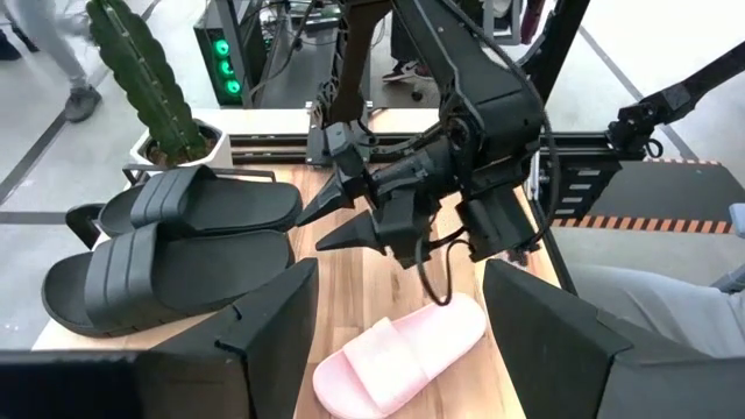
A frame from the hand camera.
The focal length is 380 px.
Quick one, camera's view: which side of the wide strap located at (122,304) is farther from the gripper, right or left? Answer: Left.
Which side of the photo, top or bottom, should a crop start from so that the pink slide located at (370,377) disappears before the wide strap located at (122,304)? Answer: Bottom.
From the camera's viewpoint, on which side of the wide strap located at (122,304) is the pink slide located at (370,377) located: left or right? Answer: Right.
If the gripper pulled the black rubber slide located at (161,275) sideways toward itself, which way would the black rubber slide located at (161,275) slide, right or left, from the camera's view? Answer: Right.
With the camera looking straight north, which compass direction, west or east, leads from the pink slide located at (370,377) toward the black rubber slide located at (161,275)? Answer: West.
